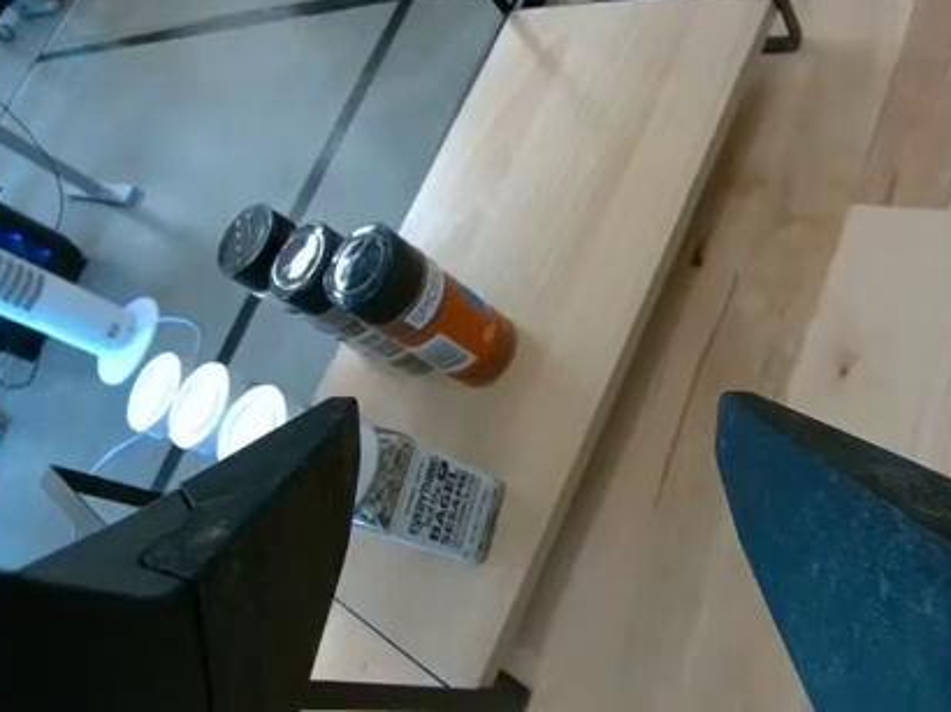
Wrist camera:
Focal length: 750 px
How far away does the black lid @ column 258, row 233 sit from the point where this was shot?
a) 0.183 metres
b) 0.396 metres
c) 0.859 metres
b) 0.396 metres
Does the dark-lidded jar @ column 388, row 284 have a width larger than 0.02 metres?
a) No
b) Yes
b) Yes
Tell me the distance from the viewpoint to the black-lidded jar @ column 305, row 256.
a) 0.373 metres
b) 1.145 metres
c) 2.005 metres
d) 0.653 metres
a) 0.373 metres
